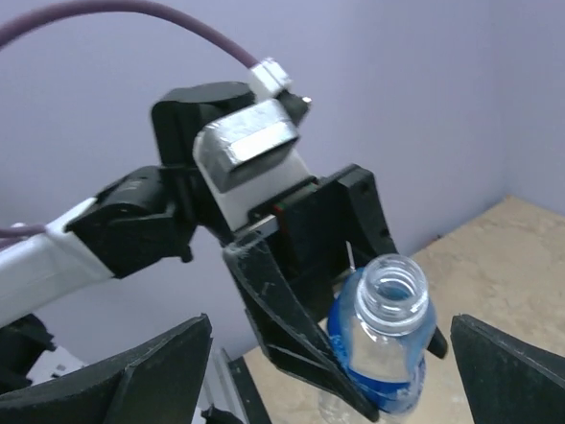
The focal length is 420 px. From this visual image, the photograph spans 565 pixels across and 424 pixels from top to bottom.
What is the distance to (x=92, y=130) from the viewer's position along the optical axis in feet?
2.10

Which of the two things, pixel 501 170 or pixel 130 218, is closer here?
pixel 130 218

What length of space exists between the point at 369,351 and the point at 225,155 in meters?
0.11

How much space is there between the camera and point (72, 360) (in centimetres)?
46.3

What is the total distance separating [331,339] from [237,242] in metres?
0.07

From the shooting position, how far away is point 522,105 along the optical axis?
0.79 m

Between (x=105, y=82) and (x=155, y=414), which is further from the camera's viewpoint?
(x=105, y=82)

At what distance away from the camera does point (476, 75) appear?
2.652 feet

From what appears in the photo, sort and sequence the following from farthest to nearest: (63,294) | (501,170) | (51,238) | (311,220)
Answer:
(501,170)
(63,294)
(51,238)
(311,220)

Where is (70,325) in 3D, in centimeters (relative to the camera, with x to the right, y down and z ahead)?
(-34.9, 19.0, 73.5)

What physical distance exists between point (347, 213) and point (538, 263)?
64.8cm

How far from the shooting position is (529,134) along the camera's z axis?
2.653ft

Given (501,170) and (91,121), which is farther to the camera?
(501,170)

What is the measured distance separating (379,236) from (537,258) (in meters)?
0.64

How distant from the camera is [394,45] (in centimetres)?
73.5

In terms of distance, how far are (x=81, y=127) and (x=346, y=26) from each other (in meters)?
0.44

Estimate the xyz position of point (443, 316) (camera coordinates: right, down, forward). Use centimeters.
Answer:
(28.5, 18.5, 70.4)

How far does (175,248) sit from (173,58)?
0.41 metres

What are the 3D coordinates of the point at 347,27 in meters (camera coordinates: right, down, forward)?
(0.111, -0.311, 0.700)

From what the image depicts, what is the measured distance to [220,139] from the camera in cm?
19.7

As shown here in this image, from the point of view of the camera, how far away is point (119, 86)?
63.1 cm

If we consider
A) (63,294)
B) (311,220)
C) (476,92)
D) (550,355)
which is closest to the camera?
(550,355)

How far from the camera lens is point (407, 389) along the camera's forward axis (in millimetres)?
194
